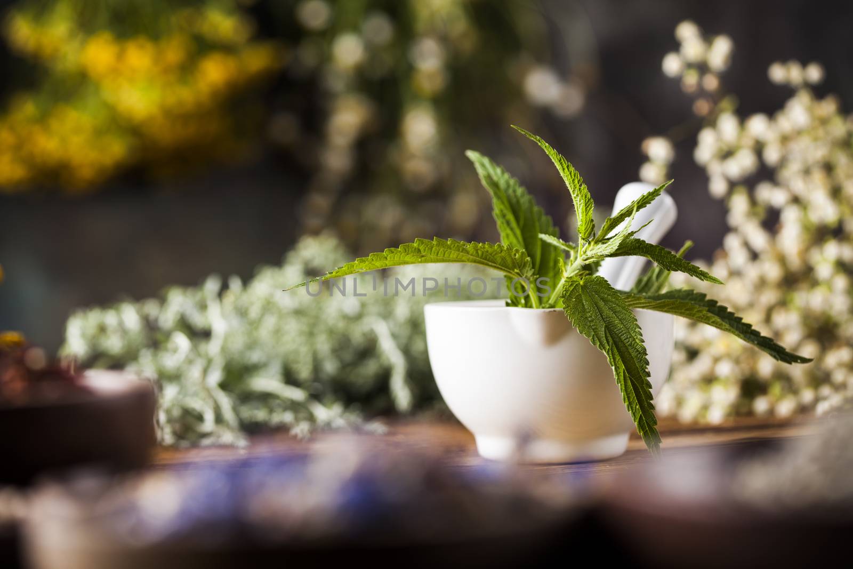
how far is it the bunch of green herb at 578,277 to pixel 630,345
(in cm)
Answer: 3.6 centimeters
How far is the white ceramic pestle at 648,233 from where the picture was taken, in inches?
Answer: 17.8 inches
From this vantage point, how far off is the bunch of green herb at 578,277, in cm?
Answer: 40.2 centimeters
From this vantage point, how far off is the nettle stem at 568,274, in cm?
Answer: 40.3 centimeters
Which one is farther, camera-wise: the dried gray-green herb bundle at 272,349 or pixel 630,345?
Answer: the dried gray-green herb bundle at 272,349
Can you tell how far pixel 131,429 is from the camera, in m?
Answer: 0.342 meters
